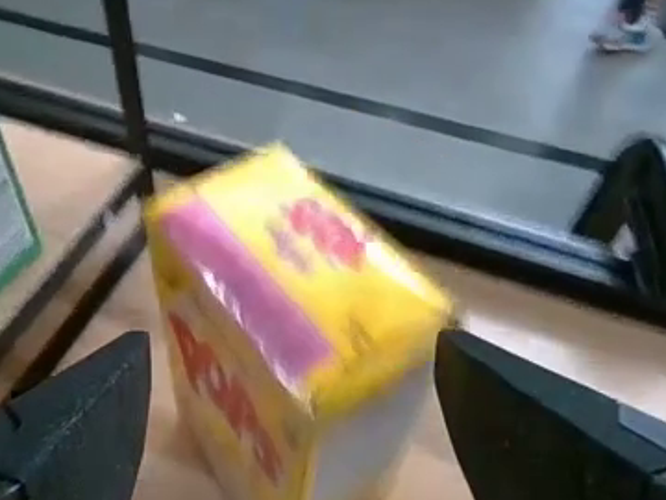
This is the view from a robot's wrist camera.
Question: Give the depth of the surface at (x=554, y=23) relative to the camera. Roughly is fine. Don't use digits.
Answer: Two hundred thirty-one centimetres

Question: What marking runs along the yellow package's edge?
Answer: A pink-purple stripe.

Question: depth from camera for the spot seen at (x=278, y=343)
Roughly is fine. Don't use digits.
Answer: Thirteen centimetres

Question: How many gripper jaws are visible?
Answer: Two.

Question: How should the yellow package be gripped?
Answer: Close the jaws gently on its opposite sides so the packaging isn't crushed.

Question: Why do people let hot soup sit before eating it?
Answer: It gives the soup time to cool so it doesn't burn their mouth.

